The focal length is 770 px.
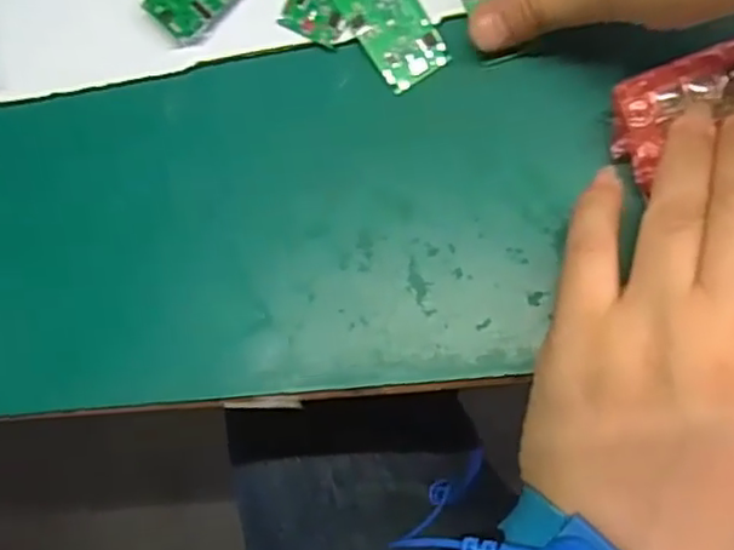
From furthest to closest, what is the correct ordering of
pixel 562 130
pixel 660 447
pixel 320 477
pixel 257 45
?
pixel 320 477
pixel 257 45
pixel 562 130
pixel 660 447

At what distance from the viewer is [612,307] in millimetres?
204

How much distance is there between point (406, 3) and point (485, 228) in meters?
0.09

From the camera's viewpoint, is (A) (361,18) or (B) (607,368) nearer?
(B) (607,368)

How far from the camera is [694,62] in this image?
236 millimetres

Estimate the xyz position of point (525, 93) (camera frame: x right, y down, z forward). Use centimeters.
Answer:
(5.8, -6.5, 27.6)

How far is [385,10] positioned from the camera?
11.19 inches

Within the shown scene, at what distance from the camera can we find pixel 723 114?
0.768ft

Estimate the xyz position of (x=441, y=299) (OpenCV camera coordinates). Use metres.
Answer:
(0.027, 0.009, 0.268)

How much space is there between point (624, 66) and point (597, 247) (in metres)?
0.09

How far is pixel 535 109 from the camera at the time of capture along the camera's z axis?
0.897 feet

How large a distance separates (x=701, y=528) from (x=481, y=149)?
146 millimetres

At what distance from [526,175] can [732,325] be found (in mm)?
100

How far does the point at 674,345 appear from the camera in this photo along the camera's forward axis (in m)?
0.19

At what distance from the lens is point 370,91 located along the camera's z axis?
286mm

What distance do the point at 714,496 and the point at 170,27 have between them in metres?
0.24

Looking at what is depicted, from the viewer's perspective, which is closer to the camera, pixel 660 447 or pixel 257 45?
pixel 660 447

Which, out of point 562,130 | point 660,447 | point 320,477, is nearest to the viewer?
point 660,447

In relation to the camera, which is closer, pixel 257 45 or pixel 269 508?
pixel 257 45

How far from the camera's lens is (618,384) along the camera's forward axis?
199 mm

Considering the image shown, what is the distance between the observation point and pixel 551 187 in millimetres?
266

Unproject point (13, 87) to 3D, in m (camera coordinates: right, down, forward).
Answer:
(-0.137, -0.073, 0.314)
